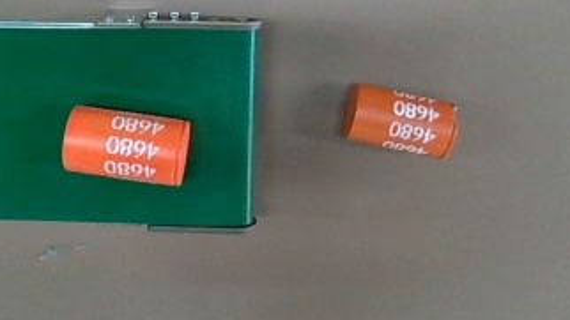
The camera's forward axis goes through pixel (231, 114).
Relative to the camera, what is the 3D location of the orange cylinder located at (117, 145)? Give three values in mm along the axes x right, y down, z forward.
(-78, 22, 473)
